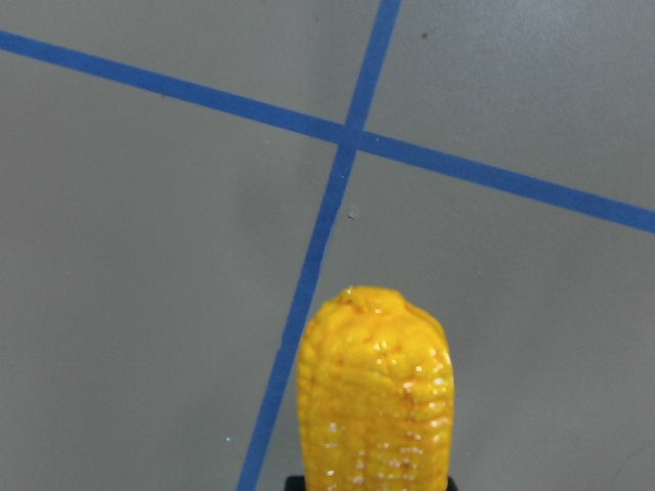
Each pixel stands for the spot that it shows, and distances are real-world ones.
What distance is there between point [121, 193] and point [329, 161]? about 11.5 cm
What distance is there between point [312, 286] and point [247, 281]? about 3.5 cm
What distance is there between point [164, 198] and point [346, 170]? about 9.9 cm
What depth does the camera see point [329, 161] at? about 24.1 cm
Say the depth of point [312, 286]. about 24.6 cm
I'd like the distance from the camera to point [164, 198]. about 25.4 cm
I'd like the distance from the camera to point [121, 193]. about 25.7 cm
